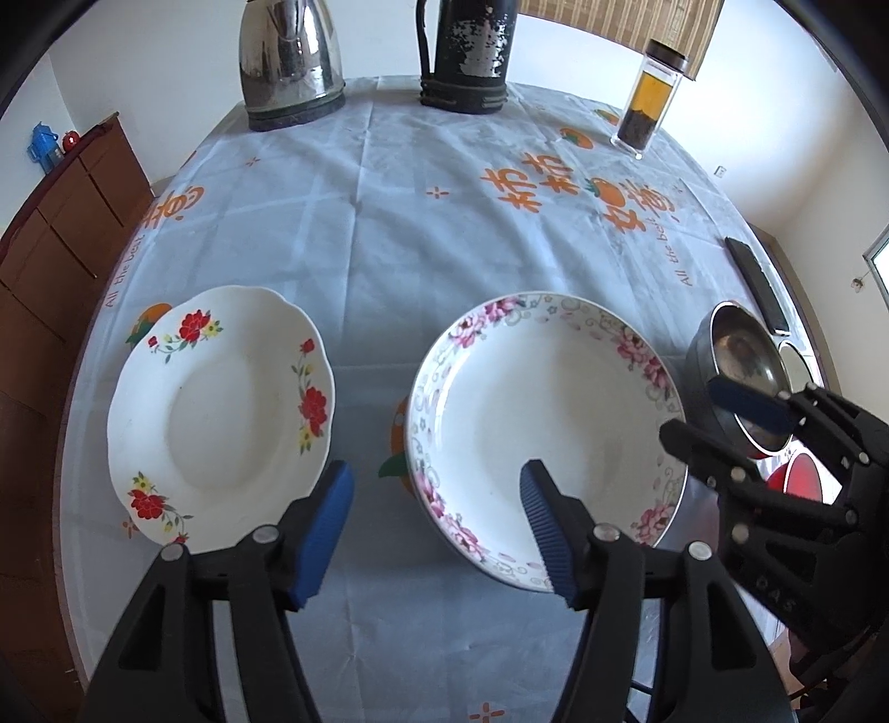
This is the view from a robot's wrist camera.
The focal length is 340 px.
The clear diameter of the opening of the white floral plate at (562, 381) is 16 cm.
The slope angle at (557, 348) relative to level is 26°.
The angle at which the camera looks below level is 64°.
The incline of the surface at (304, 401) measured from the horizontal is 36°.
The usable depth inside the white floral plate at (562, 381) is 3 cm.
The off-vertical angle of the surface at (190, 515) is 51°.
